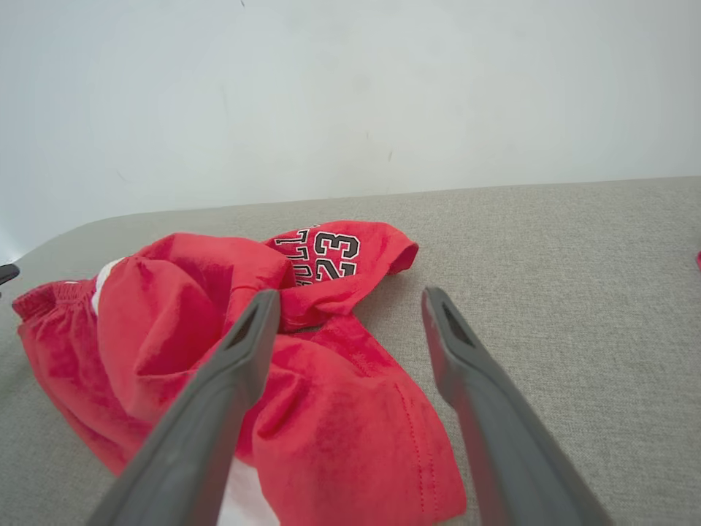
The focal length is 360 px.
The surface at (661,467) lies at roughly 14 centimeters from the camera.
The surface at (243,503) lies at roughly 15 centimeters from the camera.
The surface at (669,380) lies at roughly 17 centimeters from the camera.
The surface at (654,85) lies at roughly 44 centimeters from the camera.
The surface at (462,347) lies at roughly 8 centimeters from the camera.
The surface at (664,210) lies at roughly 29 centimeters from the camera.
